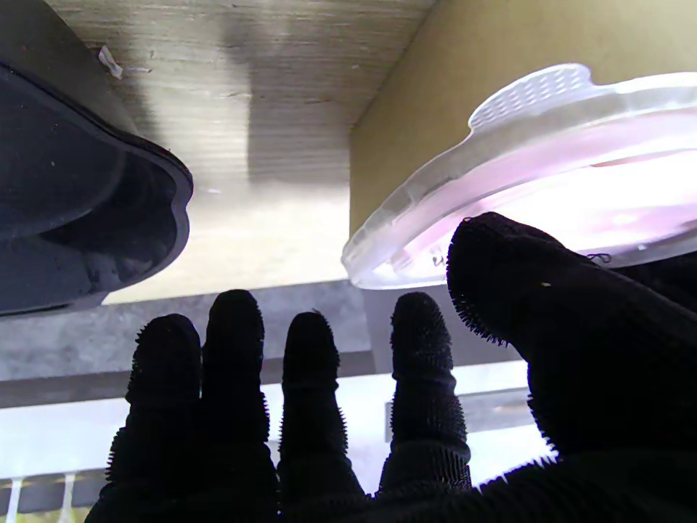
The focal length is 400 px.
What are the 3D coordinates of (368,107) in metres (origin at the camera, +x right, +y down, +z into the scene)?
(0.006, -0.050, 0.129)

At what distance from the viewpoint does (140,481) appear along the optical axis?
8.3 centimetres

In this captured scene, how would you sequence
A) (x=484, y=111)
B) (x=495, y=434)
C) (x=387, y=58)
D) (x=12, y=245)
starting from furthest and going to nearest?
(x=495, y=434) → (x=12, y=245) → (x=387, y=58) → (x=484, y=111)

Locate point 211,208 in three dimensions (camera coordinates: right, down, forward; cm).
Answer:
(-6.6, -2.5, 18.8)

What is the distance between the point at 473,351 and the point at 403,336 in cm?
29.7

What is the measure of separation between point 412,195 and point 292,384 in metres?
0.072

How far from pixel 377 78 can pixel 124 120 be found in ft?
0.233

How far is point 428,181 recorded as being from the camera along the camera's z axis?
86mm

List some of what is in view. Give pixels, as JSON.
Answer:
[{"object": "lid", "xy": [610, 146]}]

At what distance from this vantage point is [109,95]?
0.078 metres

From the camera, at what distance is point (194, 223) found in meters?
0.202

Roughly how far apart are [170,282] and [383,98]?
0.262m

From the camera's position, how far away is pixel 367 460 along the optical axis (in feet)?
1.193

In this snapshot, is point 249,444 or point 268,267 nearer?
point 249,444

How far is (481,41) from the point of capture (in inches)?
3.32

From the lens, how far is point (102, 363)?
1.139ft

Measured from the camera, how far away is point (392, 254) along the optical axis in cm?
10.6

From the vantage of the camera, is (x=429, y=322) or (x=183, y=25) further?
(x=429, y=322)
